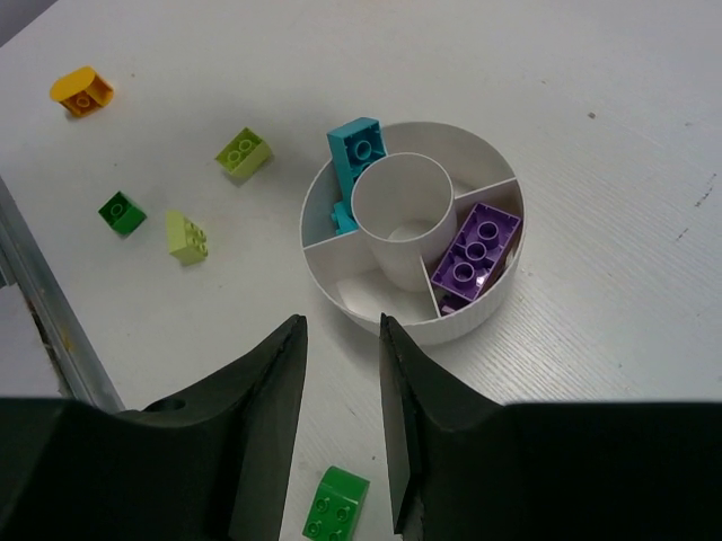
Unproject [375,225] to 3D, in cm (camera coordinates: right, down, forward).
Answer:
(1.0, -3.7, 32.4)

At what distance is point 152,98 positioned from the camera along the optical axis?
1.733 ft

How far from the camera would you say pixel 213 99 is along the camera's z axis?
501 millimetres

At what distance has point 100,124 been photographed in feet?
1.754

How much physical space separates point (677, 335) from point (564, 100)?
222mm

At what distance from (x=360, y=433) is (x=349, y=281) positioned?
0.118 metres

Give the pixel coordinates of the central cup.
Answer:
(401, 215)

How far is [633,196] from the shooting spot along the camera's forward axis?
0.352m

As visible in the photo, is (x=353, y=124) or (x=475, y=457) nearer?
(x=475, y=457)

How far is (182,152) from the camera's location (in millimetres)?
485

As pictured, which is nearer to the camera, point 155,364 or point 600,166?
point 600,166

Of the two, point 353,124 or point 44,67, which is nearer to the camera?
point 353,124

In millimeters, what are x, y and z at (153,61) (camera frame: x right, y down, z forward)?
(-262, -272, 551)

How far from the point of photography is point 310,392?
35.9cm

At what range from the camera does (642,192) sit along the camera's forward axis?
35.1 centimetres

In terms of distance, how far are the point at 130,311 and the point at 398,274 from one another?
0.284 m

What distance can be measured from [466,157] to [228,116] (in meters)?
0.298

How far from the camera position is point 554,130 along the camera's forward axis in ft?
1.272

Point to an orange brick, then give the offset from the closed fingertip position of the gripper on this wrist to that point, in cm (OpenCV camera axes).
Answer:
(82, 91), offset (-32.8, -23.9, 37.5)
